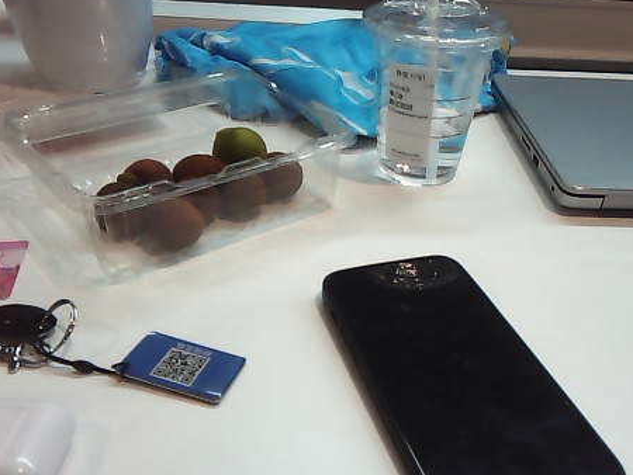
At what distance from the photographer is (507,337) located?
0.991ft

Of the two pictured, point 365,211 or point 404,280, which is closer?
point 404,280

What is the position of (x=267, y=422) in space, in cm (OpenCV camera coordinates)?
(-2.1, 7.8, 26.9)

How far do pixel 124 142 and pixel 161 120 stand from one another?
0.039m

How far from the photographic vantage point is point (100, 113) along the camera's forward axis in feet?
1.624

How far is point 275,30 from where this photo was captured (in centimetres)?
62.6

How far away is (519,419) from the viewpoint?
25.9 cm

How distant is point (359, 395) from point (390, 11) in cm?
25.6

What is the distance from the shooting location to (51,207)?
412mm

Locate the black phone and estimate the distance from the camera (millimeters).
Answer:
(469, 394), 271 millimeters

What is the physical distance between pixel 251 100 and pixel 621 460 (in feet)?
1.288

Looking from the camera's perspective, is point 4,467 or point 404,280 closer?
point 4,467

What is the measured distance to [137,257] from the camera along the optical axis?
348mm

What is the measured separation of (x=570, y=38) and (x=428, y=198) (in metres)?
0.432

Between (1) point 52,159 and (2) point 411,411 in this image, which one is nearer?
(2) point 411,411

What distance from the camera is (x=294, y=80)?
0.525m

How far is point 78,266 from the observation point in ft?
1.177

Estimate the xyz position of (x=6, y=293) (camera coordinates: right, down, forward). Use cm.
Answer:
(-15.8, 2.9, 34.1)
